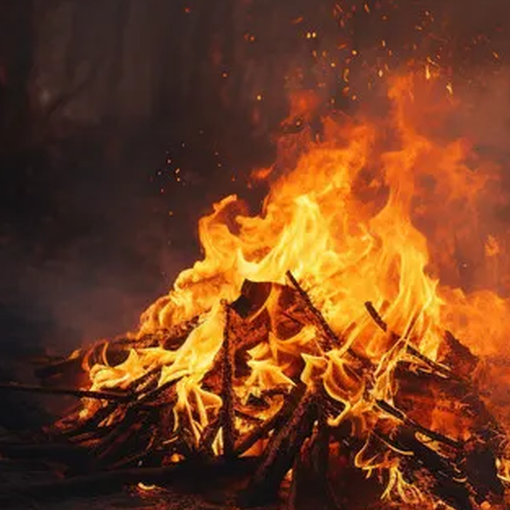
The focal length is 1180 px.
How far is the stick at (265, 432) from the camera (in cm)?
595.3
